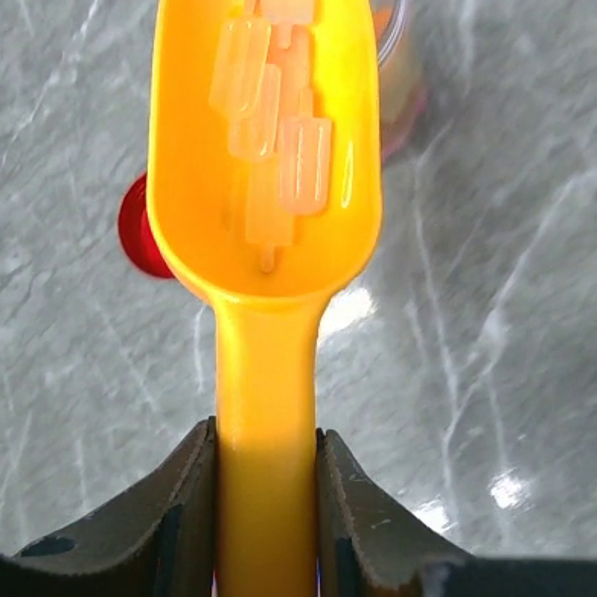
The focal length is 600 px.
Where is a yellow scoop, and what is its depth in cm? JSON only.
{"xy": [267, 312], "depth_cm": 13.3}
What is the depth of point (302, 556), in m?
0.130
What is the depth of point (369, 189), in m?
0.152
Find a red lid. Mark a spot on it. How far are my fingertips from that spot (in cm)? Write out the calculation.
Where the fingertips would meet: at (274, 440), depth: about 14.9 cm
Red lid: at (136, 235), depth: about 35.3 cm
Forward = object depth - fingertip depth = 35.3 - 14.9 = 20.4 cm
Right of the fingertips: about -9.0 cm
Down from the fingertips: about -9.7 cm
Total distance = sqrt(forward^2 + right^2 + down^2) = sqrt(20.4^2 + (-9.0)^2 + (-9.7)^2) = 24.3 cm
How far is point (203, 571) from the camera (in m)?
0.108
